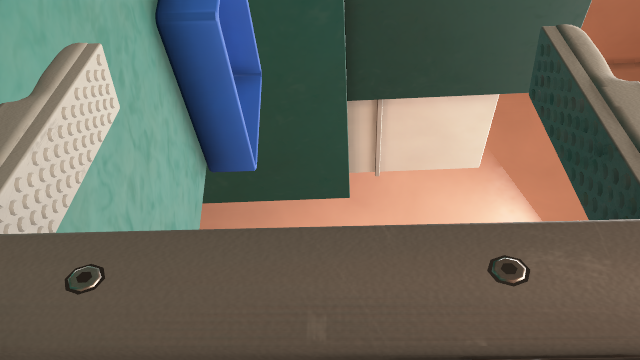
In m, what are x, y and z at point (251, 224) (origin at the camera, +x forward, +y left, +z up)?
(2.163, 0.241, -0.157)

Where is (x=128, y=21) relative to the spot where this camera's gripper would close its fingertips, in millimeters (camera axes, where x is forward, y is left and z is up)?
(423, 182, 121)

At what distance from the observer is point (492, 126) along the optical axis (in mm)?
2342

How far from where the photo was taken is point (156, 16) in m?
0.662

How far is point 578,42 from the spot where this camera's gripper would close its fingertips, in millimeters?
63

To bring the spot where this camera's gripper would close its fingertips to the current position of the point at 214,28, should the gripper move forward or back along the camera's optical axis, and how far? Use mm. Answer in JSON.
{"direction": "forward", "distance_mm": 507}

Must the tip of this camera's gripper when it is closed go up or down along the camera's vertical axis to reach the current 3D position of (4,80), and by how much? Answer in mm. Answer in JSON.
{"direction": "up", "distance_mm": 30}

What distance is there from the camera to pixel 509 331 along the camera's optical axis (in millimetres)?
65

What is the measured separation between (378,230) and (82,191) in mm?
432

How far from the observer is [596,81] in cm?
12.8

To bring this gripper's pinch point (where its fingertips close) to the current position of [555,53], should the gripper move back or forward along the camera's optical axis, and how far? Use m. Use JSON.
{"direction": "back", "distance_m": 0.019}

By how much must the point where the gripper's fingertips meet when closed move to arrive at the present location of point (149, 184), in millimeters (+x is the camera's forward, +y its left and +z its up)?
(466, 174, -34)

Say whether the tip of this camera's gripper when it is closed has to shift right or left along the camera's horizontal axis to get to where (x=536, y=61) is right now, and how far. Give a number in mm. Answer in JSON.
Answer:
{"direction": "right", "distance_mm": 55}

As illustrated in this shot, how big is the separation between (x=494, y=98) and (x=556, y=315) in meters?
1.376

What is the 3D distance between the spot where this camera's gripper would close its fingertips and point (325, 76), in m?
1.082

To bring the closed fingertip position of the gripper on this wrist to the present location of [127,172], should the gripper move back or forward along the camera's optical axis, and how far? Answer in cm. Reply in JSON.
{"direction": "forward", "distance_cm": 40.4}

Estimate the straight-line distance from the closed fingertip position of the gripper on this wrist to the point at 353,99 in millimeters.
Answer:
1183

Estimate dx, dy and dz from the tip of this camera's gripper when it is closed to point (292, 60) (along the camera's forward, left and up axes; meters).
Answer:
(1.030, 0.053, 0.203)

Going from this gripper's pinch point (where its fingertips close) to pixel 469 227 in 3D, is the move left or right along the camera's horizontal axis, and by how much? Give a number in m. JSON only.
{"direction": "right", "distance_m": 0.019}
